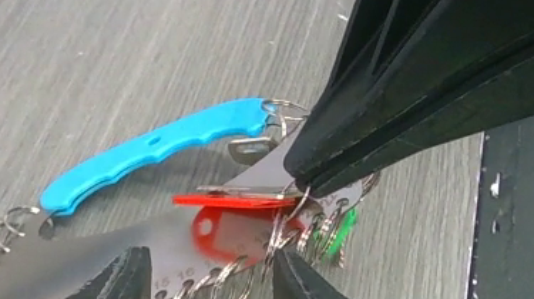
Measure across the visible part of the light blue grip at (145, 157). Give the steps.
Real size ≈ 11.4 cm
Opposite edges: (39, 202), (264, 108)
Size in the image = √((264 - 39)² + (202 - 108)²) = 244 px
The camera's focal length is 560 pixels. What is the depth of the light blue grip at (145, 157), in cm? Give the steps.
Distance from the camera = focal length · real size / size in the image = 560 · 11.4 / 244 = 26.2 cm
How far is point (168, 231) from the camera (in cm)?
21.6
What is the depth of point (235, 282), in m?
0.208
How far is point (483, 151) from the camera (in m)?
0.316
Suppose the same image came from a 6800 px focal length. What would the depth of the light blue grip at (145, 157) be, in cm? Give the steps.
Distance from the camera = focal length · real size / size in the image = 6800 · 11.4 / 244 = 317.7 cm
